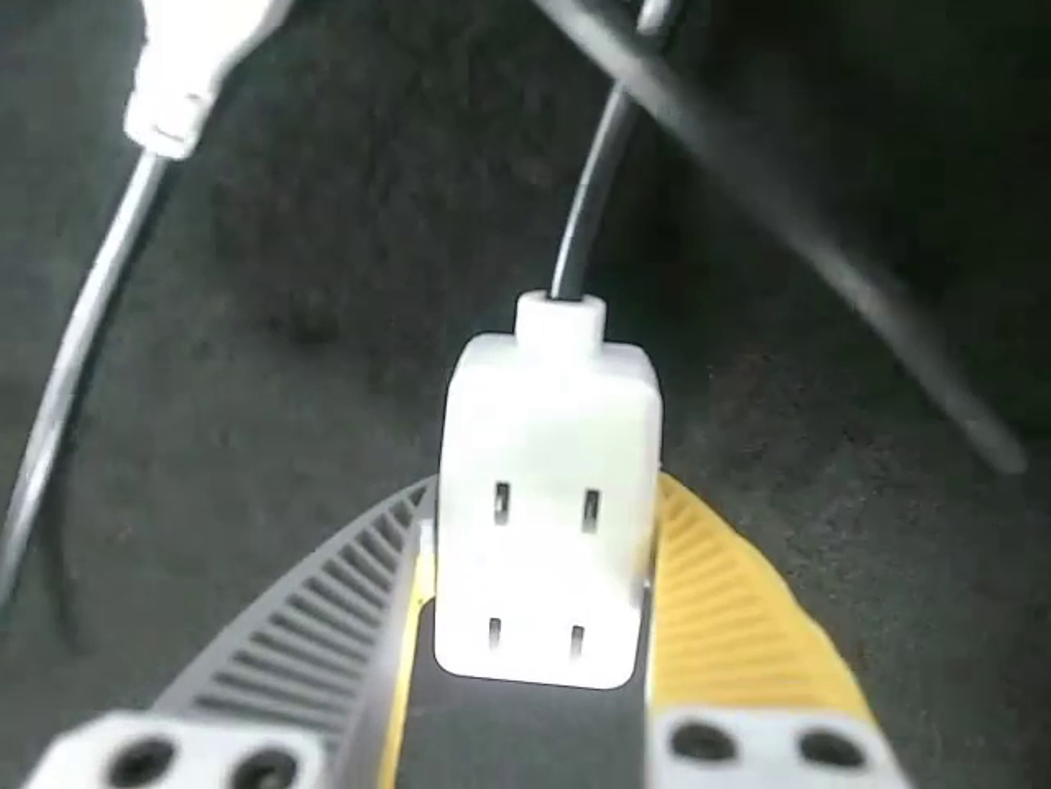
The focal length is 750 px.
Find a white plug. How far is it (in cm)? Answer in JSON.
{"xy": [552, 410], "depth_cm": 9.9}
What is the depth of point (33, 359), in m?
0.136
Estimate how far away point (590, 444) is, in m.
0.099
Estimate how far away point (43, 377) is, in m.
0.137
